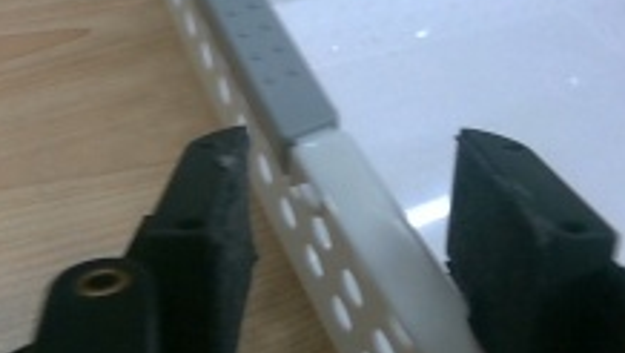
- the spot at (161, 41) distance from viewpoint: 0.219 metres
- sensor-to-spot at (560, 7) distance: 0.261 metres
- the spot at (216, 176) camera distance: 0.089 metres
